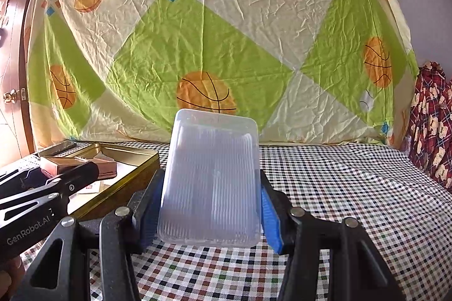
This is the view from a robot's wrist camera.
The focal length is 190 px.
(1) What gripper opening do I need for the translucent plastic box?
Solution: Around 5.1 cm
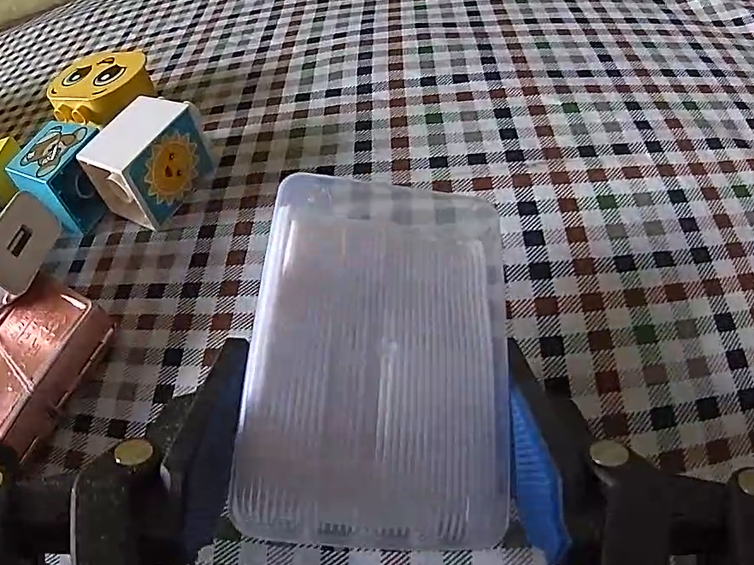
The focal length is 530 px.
(2) What gripper opening do I need for the translucent ribbed plastic tray?
Solution: Around 5.1 cm
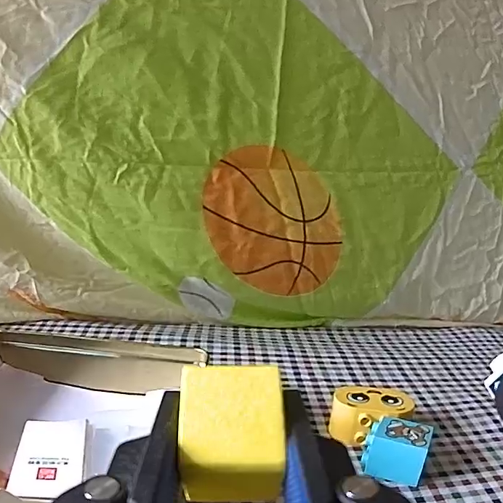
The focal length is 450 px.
(3) What gripper opening do I need for the yellow block at pixel (232, 442)?
Solution: Around 2.4 cm
